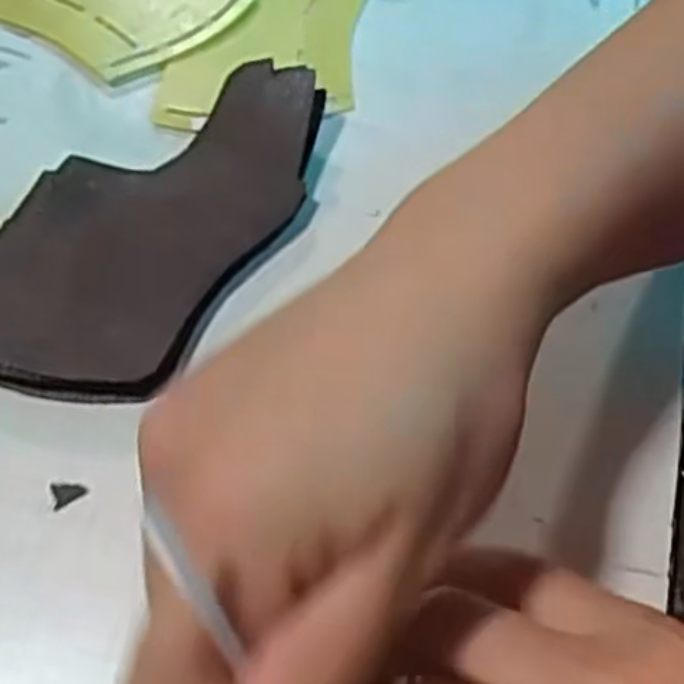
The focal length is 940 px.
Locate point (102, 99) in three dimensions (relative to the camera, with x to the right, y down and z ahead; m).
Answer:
(-0.094, -0.094, 0.375)

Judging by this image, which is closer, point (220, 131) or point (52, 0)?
point (220, 131)

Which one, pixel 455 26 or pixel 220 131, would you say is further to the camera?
pixel 455 26

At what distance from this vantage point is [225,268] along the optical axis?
1.044 ft

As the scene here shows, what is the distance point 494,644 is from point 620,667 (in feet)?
0.091

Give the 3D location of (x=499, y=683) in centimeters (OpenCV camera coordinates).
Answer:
(3.5, 7.6, 20.3)

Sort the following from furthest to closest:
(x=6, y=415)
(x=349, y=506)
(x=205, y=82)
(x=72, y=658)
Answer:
(x=205, y=82)
(x=6, y=415)
(x=72, y=658)
(x=349, y=506)

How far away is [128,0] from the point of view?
399 mm

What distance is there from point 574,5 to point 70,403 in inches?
10.52

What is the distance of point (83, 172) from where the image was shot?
13.28 inches

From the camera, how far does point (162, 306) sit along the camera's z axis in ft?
1.023

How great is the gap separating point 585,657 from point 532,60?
259mm

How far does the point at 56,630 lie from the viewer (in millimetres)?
268

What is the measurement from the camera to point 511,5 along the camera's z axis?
1.315 feet

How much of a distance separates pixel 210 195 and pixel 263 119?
3.6cm

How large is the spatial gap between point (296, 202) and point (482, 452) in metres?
0.171

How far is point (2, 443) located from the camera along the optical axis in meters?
0.295

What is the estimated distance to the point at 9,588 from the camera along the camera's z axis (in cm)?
27.3

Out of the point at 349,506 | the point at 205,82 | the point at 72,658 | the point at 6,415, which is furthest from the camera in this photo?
the point at 205,82

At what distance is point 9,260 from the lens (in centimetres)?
31.7

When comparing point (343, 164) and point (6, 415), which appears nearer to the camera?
point (6, 415)

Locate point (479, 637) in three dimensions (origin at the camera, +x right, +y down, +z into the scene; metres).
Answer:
(0.031, 0.067, 0.209)

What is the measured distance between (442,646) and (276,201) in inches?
7.00
